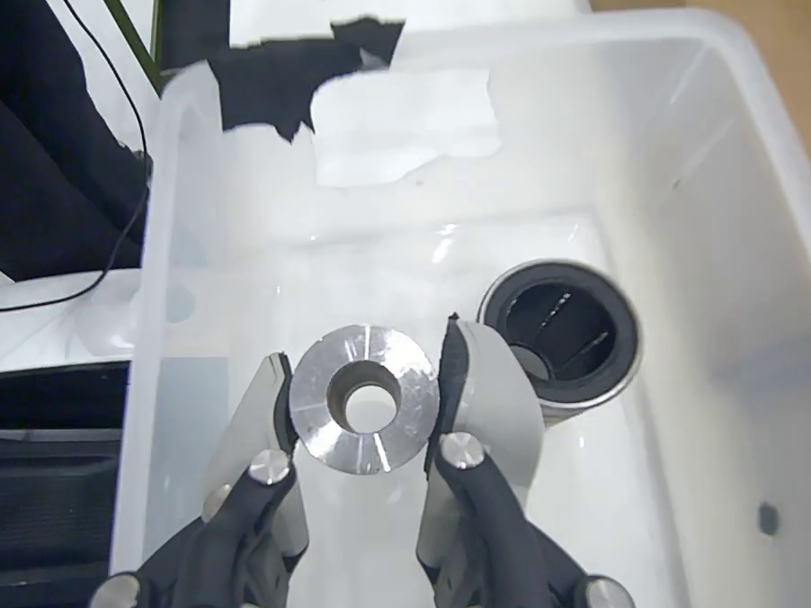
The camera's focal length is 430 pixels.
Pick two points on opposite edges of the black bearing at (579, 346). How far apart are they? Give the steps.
True size: about 5.1 cm
Endpoints: (522, 266), (614, 395)
Size in pixels = sqrt((614 - 522)^2 + (395 - 266)^2) = 158 px
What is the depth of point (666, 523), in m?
0.177
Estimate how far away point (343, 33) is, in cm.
13.7
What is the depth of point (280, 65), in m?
0.143
